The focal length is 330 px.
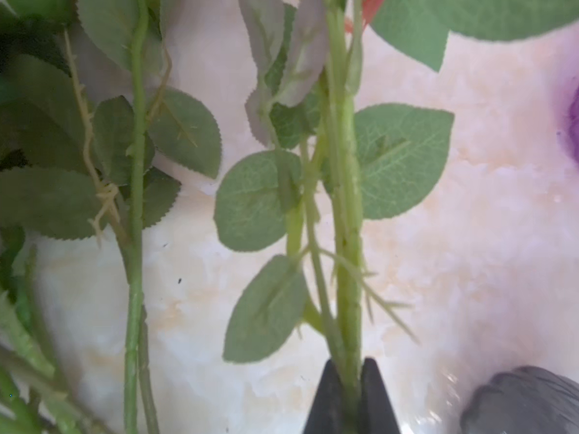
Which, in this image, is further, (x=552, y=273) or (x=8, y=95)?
(x=552, y=273)

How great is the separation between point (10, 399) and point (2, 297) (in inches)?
1.71

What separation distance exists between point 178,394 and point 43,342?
0.212ft

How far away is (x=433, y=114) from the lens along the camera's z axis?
0.080 metres

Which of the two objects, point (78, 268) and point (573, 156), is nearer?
point (78, 268)

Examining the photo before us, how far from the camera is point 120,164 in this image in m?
0.164

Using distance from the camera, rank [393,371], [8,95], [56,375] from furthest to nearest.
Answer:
[393,371], [56,375], [8,95]

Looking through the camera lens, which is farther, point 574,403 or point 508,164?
point 508,164

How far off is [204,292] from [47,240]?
78 mm

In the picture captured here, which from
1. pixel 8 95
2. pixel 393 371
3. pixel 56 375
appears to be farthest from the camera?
pixel 393 371

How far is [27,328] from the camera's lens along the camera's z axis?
0.167 m

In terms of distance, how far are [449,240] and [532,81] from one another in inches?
5.28

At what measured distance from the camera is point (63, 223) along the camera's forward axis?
162 mm

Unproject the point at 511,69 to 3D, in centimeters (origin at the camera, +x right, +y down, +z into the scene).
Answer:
(16.6, -10.3, 21.1)

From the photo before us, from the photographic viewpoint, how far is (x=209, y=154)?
0.623 ft

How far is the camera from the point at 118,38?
0.545 feet

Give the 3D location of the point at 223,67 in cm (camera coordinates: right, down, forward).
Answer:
(-3.7, -8.1, 19.4)

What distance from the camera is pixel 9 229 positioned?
0.156 meters

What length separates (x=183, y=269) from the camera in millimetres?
193

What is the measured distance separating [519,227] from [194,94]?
22.8cm

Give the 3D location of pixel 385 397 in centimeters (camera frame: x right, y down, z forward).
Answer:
(2.3, 4.0, 7.8)

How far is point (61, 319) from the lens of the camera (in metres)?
0.188

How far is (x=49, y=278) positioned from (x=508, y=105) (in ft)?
0.965
